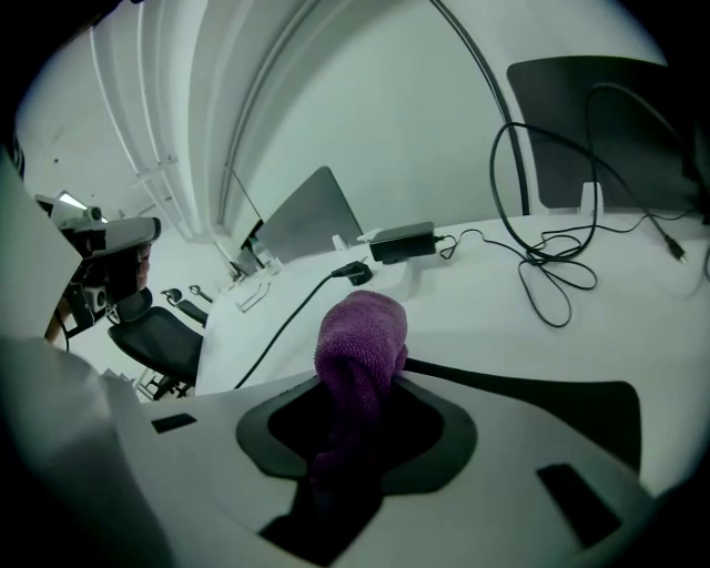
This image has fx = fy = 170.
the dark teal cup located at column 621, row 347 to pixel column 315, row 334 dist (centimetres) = can't see any dark teal cup
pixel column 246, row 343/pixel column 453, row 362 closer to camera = pixel column 453, row 362
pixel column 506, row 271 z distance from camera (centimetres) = 16.6
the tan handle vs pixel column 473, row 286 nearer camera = can't see any tan handle
